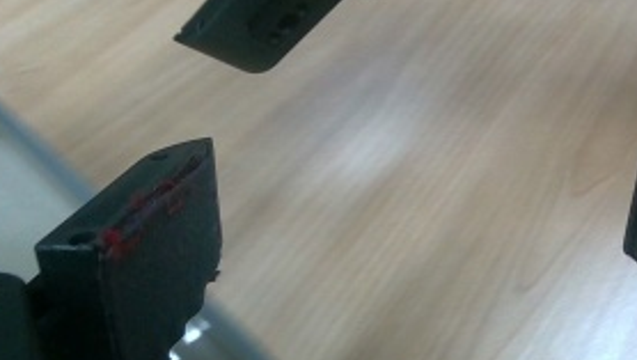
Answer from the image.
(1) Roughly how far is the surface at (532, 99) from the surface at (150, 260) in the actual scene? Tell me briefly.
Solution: Close to 24.0cm.
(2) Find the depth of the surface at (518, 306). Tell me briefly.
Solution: 21.0cm or so.
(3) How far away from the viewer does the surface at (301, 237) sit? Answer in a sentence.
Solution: The camera is 23.5cm from the surface at (301, 237).
